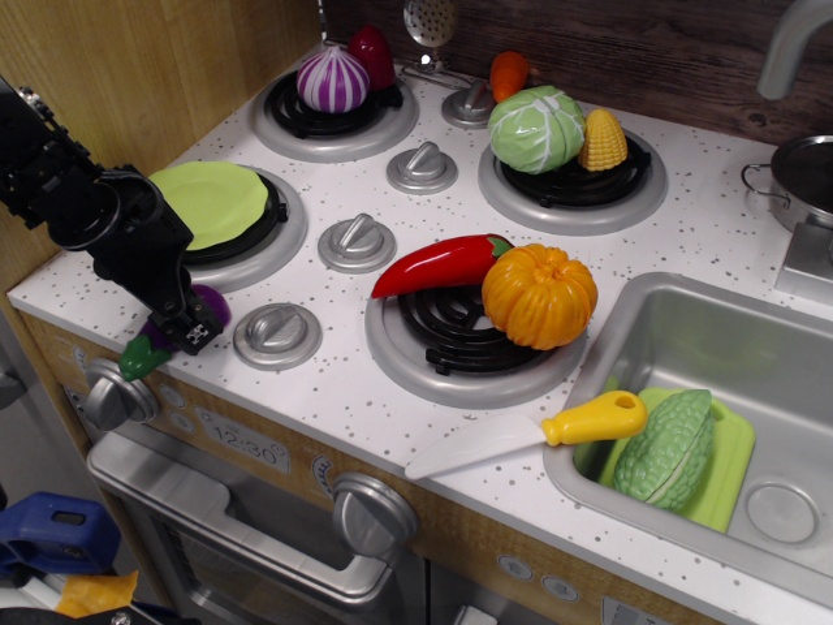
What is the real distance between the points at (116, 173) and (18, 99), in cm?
10.4
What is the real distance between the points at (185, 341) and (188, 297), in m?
0.04
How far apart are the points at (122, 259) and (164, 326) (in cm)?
4.2
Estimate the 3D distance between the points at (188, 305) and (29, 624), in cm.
20.3
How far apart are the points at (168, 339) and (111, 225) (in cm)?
7.4
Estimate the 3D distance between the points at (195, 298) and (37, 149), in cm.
11.9
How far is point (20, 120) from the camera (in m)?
0.32
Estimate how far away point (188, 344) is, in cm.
46.7
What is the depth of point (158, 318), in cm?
43.5
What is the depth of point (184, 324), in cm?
43.1
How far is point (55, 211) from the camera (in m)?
0.38
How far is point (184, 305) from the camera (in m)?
0.43
